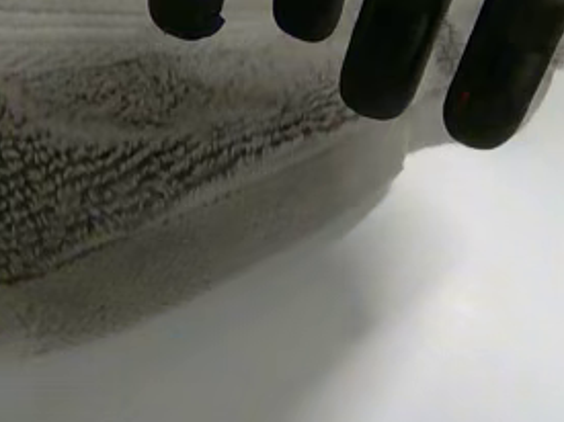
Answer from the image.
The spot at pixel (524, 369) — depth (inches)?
8.2 inches
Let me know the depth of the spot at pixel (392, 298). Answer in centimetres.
19.5 centimetres
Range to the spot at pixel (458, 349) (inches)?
7.7 inches
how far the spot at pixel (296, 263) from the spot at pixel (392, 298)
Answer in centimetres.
2.8 centimetres
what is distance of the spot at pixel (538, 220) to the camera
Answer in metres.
0.280 metres
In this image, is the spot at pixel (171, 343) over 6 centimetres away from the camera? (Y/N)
Y
